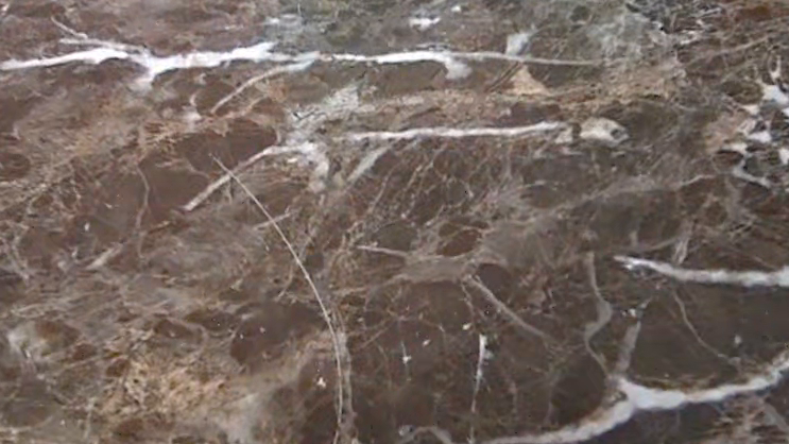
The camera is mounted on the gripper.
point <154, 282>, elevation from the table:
0.0 cm
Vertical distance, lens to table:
20.4 cm
